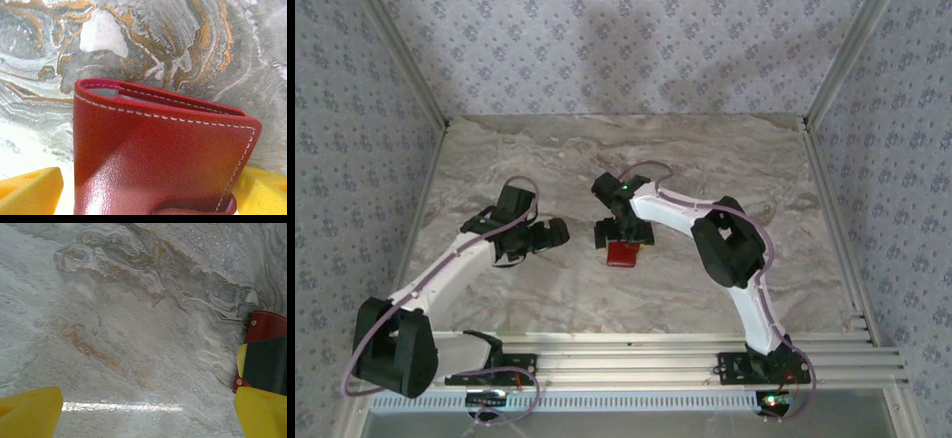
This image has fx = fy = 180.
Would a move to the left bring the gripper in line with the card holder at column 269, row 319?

No.

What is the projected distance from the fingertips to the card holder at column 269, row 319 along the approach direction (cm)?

11.9

